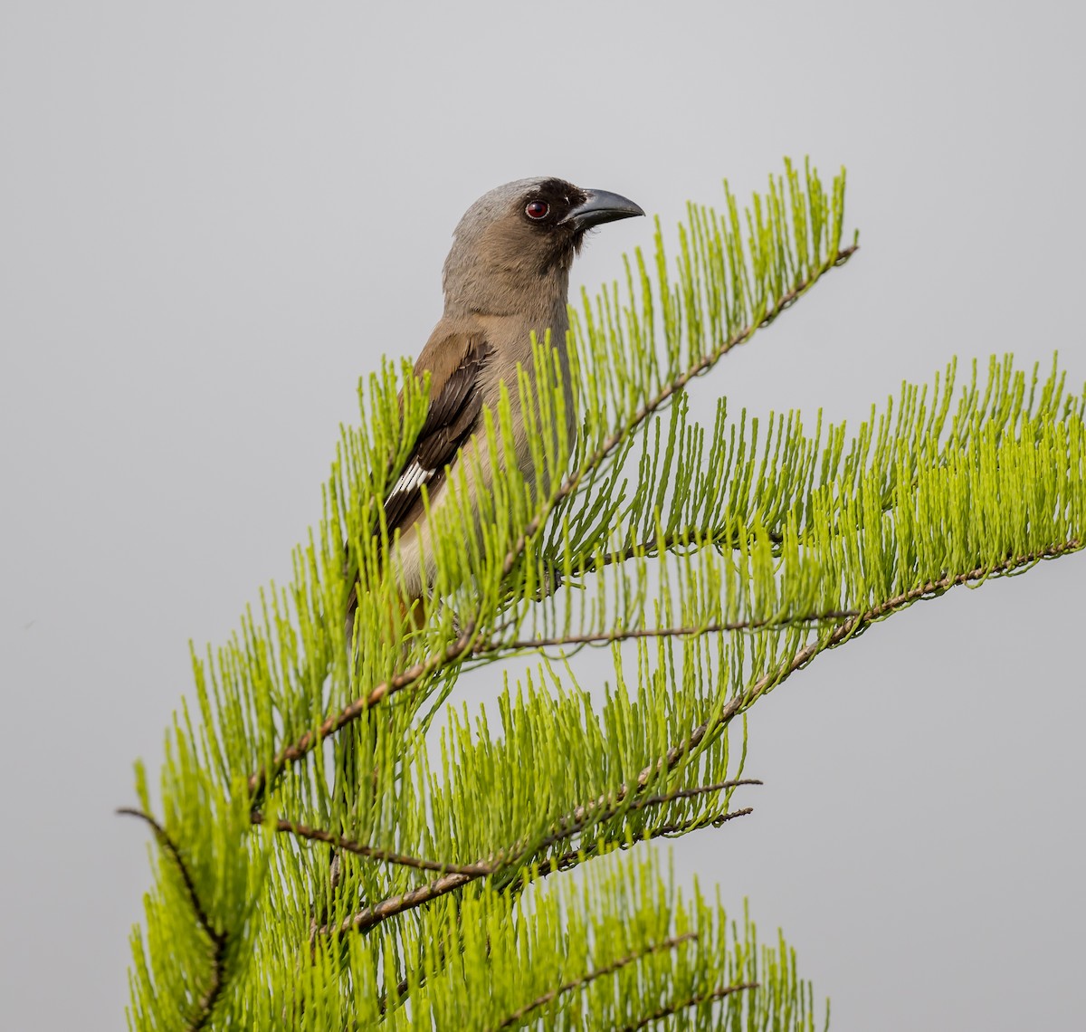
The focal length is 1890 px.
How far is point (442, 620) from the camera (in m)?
0.67
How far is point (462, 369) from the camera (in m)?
1.02
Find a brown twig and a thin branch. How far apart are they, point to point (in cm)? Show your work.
Brown twig: pixel (463, 879), depth ≈ 72.1 cm
Thin branch: pixel (527, 536), depth ≈ 67.7 cm
Gap across the image ≈ 13.3 cm
Depth gap = 72.1 − 67.7 = 4.4 cm
Straight-line distance = √(gap across the image² + depth gap²) = √(13.3² + 4.4²) = 14.0 cm
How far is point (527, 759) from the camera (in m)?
0.73
